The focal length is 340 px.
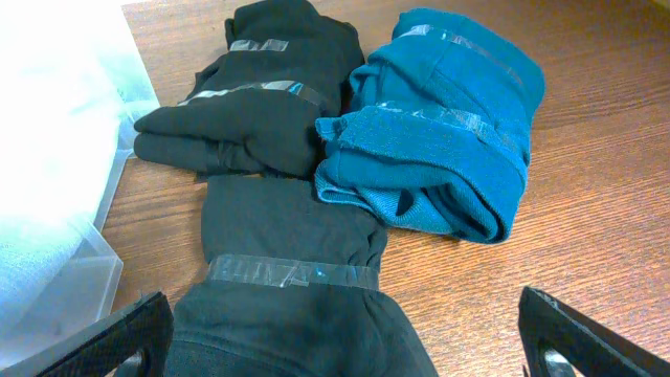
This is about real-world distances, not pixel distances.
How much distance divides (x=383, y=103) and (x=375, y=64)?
0.134 feet

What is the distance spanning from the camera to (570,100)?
0.325 m

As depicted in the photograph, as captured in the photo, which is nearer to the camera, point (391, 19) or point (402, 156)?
point (402, 156)

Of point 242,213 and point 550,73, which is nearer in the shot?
point 242,213

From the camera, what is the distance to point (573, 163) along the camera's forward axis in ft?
0.903

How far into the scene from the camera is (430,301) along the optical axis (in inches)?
8.29

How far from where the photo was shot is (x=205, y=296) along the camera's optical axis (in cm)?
17.9

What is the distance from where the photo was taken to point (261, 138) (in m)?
0.242

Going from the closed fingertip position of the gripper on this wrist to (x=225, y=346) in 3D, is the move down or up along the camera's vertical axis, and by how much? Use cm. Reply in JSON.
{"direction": "down", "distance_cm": 4.3}

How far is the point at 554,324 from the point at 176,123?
0.845 feet

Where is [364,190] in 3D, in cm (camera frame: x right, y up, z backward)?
(2.1, -0.2, -21.7)

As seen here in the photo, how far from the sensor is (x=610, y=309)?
20.3 cm

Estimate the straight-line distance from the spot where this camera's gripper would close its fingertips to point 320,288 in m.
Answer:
0.094

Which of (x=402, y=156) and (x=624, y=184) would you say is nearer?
(x=402, y=156)

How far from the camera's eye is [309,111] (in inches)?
9.70

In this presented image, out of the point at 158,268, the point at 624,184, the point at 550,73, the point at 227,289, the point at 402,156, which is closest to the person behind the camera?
the point at 227,289

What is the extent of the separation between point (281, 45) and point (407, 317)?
24.6cm

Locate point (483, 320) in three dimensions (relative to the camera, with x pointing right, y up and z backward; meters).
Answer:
(0.090, -0.080, -0.202)

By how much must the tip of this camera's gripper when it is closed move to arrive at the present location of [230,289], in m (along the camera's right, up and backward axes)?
(-0.054, -0.020, -0.088)

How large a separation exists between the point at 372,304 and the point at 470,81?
0.551 ft

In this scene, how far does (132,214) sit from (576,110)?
1.305ft

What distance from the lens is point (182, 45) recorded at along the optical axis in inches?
16.42

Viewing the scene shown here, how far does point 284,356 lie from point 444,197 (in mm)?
125

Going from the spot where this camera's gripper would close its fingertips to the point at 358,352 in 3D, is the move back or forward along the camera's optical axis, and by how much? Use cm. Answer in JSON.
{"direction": "forward", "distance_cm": 7.1}

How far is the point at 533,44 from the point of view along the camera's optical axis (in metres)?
0.389

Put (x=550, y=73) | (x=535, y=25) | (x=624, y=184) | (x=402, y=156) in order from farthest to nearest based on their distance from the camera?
1. (x=535, y=25)
2. (x=550, y=73)
3. (x=624, y=184)
4. (x=402, y=156)

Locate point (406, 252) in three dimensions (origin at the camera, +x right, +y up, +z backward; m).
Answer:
(0.051, -0.045, -0.231)
